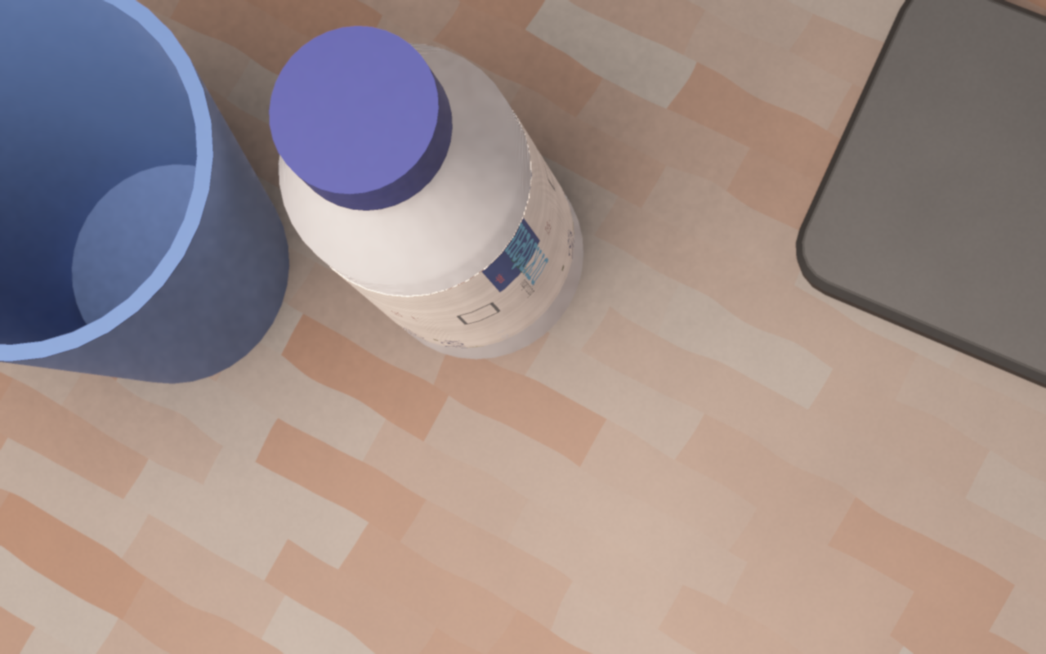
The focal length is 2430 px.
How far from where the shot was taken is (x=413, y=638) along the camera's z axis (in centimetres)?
52.5

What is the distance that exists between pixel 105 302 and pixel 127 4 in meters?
0.108

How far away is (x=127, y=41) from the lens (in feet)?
1.563

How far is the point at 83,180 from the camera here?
0.540m

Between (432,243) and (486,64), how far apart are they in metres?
0.112

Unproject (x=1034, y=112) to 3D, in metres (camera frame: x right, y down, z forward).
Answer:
(0.109, -0.046, 0.515)

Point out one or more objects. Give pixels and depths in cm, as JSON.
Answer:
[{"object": "bottle", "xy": [424, 191], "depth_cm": 43.2}]

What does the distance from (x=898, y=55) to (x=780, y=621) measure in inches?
4.88

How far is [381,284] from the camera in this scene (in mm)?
454

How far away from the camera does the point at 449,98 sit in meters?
0.436

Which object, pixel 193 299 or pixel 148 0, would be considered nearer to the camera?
pixel 193 299

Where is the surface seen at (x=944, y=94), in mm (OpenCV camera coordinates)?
(90, -50, 519)

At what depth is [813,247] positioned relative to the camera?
20.39 inches

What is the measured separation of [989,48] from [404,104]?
0.159m

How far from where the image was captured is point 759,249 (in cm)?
52.8

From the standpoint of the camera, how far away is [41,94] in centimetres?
50.3

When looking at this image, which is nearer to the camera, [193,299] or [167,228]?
[193,299]

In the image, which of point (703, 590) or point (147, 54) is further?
point (703, 590)
